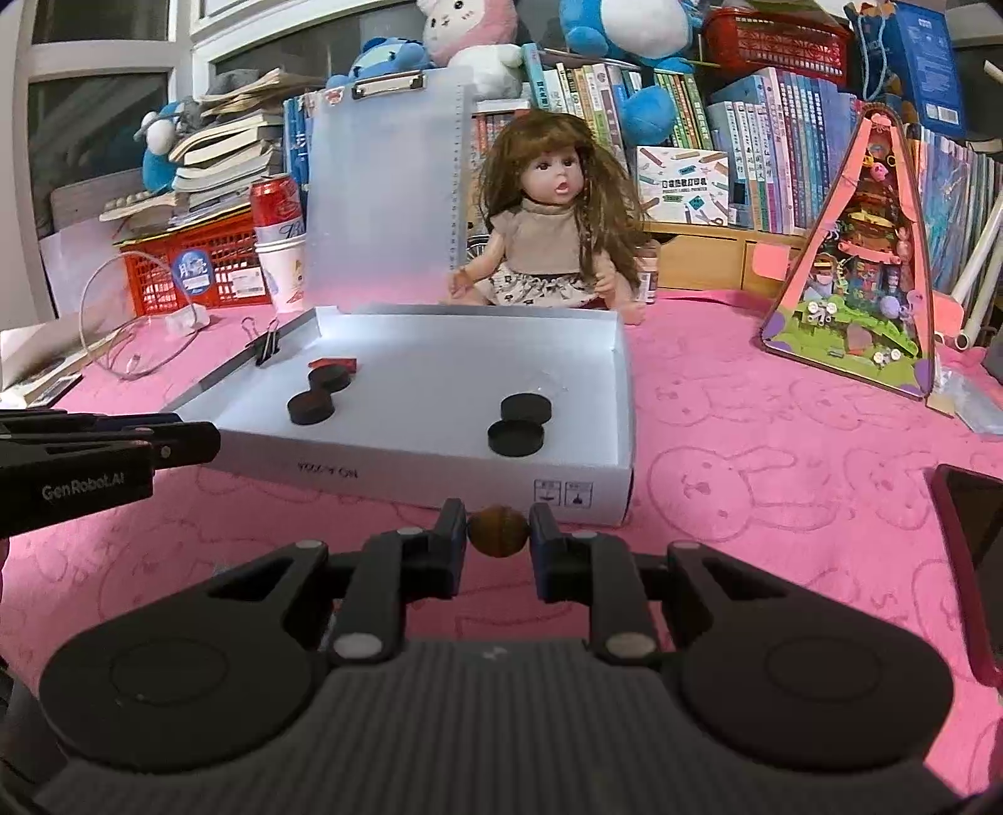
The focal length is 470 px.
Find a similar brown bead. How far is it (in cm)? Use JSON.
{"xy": [498, 531], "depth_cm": 13.3}
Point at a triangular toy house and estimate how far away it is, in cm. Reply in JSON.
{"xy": [862, 264], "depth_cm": 31.0}
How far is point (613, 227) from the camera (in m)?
0.470
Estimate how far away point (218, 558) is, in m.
0.199
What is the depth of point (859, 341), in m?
0.327
